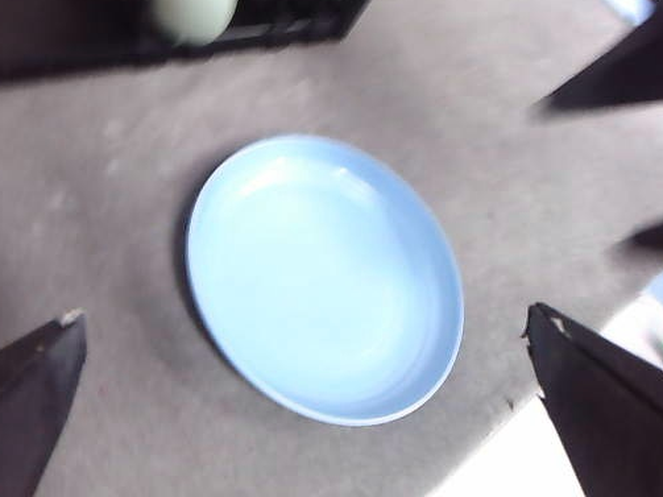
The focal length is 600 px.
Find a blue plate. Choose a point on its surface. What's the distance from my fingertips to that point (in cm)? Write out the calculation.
Where the fingertips would meet: pixel (312, 324), depth ≈ 12.3 cm
Blue plate: pixel (322, 266), depth ≈ 41.3 cm
Forward = object depth - fingertip depth = 41.3 - 12.3 = 29.0 cm
Right of the fingertips ≈ 0.9 cm
Down from the fingertips ≈ 3.0 cm
Straight-line distance = sqrt(forward^2 + right^2 + down^2) = sqrt(29.0^2 + 0.9^2 + 3.0^2) = 29.2 cm
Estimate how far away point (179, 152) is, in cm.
41.8
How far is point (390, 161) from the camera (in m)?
0.509
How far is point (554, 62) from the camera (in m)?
0.720
